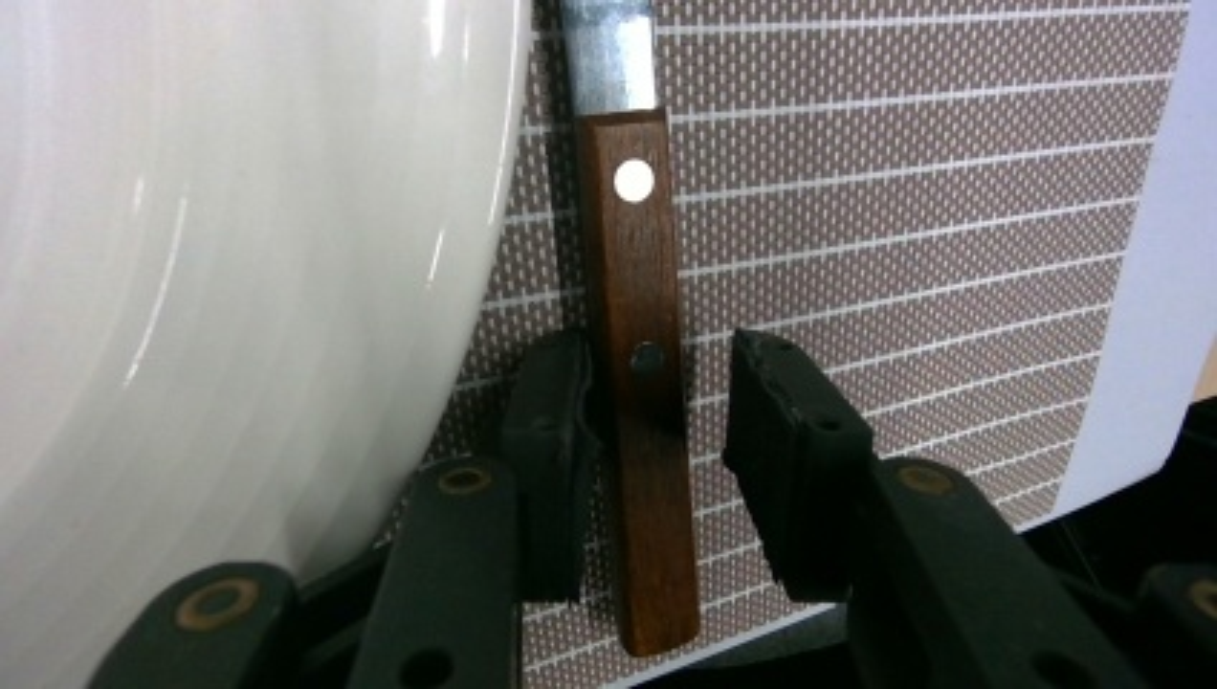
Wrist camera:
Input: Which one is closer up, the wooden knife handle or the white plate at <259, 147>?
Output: the white plate
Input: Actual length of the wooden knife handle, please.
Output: 3.3 inches
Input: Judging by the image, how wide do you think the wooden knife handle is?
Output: 0.4 inches
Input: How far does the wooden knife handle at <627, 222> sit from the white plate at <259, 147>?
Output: 1.9 inches
